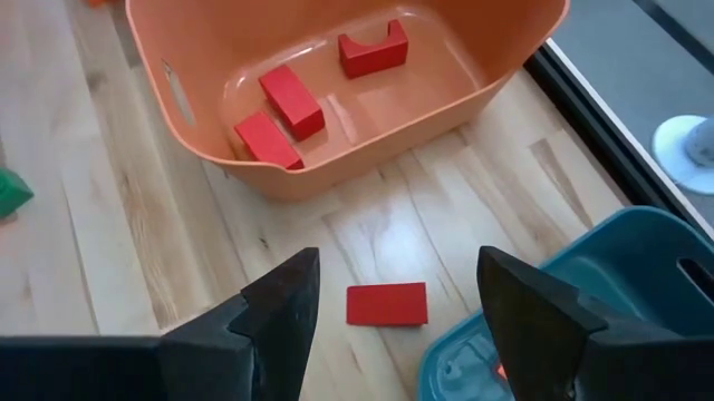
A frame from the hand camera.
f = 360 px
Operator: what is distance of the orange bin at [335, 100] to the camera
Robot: About 34.6cm
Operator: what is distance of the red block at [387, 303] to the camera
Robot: About 27.8cm
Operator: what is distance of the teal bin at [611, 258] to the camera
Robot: About 28.0cm
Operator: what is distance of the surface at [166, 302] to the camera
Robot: About 29.0cm
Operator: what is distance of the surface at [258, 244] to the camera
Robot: About 30.4cm
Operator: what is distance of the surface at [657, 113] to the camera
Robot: About 131.3cm
